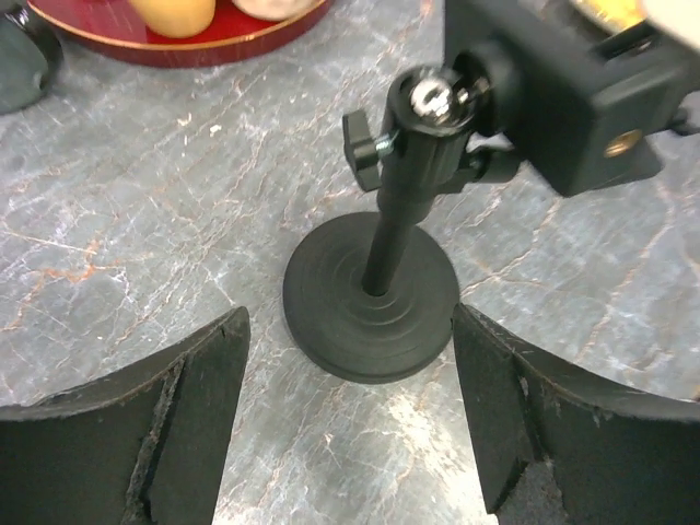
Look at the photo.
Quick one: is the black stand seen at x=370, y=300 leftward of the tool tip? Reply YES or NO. NO
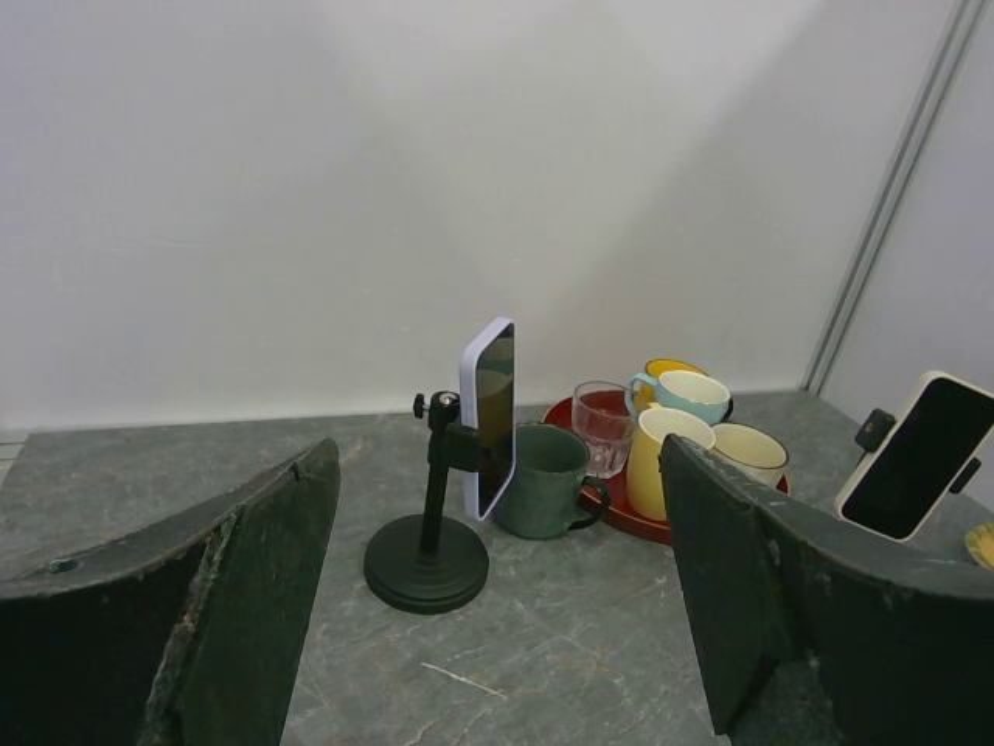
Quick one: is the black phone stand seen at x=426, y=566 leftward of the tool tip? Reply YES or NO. YES
